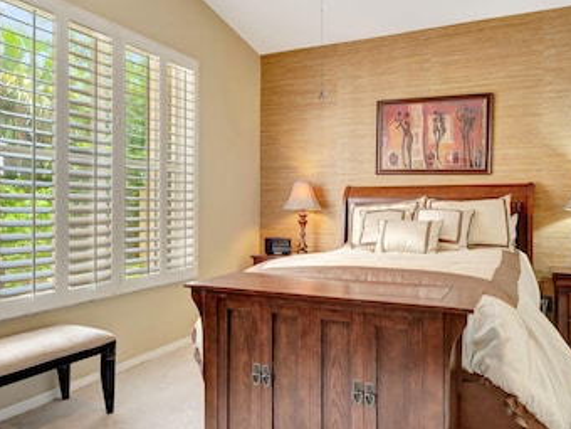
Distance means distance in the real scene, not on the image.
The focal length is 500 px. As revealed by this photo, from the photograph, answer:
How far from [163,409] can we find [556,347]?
2202 millimetres

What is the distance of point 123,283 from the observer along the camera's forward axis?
11.8 ft

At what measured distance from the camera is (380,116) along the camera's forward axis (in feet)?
16.3

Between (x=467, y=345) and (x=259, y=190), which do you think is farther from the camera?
(x=259, y=190)

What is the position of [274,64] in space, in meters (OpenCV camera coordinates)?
(-0.13, -1.66, 5.49)

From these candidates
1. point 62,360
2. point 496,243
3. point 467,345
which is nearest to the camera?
point 467,345

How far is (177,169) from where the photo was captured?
417cm

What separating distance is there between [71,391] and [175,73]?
2576 millimetres

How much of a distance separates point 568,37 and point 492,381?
134 inches

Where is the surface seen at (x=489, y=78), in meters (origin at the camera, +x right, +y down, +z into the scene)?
(1.83, -1.23, 4.54)

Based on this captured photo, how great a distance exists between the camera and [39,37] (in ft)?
9.70

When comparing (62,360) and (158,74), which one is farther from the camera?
(158,74)

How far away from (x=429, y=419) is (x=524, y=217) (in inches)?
118

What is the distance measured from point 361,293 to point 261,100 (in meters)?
3.90

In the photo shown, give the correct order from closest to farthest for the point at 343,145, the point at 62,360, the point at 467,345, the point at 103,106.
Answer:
the point at 467,345 < the point at 62,360 < the point at 103,106 < the point at 343,145

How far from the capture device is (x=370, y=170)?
16.6 ft

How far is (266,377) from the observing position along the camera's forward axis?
2176mm

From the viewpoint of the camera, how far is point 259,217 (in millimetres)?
5556

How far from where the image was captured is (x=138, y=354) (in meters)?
3.83

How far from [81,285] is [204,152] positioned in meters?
1.76

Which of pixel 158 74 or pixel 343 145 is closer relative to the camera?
pixel 158 74

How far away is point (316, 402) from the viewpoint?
2.07 meters

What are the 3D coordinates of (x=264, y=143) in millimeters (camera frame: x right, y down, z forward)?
(-241, -791, 5538)
